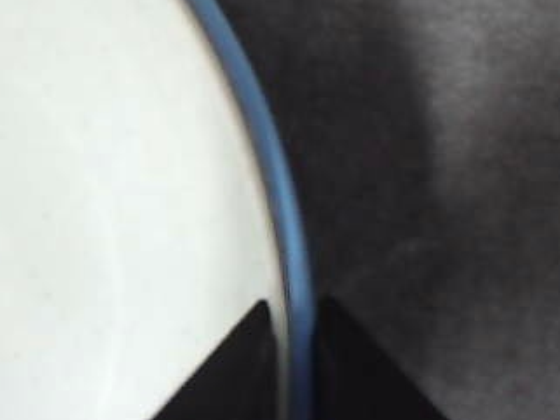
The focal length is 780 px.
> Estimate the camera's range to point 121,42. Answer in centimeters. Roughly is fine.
Depth: 14 centimetres.
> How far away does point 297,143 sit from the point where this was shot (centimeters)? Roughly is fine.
It's about 15 centimetres away.
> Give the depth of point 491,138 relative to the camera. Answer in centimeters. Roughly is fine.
That's 14 centimetres.
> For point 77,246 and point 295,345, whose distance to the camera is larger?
Point 77,246.
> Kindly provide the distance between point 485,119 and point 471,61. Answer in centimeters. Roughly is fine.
Best guess: 1 centimetre.
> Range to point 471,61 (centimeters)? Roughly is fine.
The camera is 14 centimetres from point 471,61.
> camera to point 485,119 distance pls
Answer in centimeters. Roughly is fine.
About 14 centimetres.
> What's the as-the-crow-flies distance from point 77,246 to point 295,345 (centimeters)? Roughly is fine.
6 centimetres or so.
